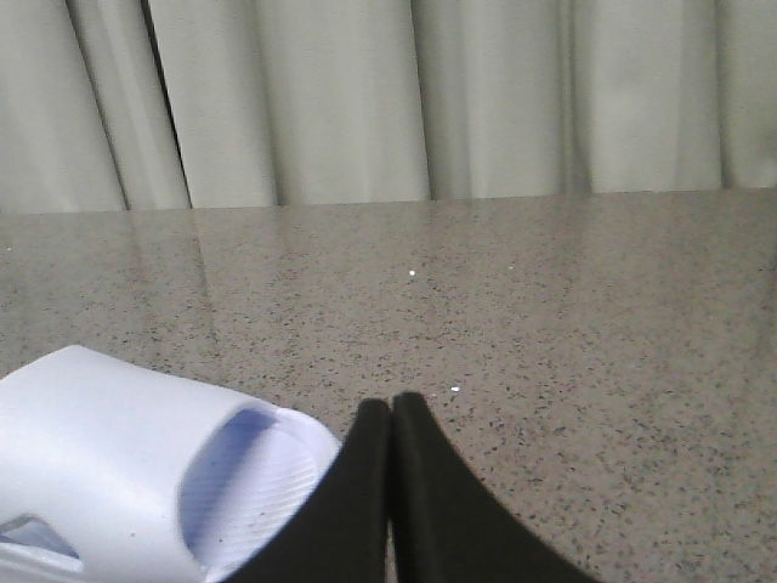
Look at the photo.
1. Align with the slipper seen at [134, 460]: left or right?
Left
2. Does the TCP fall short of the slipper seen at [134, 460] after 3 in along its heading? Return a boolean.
False
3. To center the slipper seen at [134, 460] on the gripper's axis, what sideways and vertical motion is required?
3.3 in left; 2.0 in down
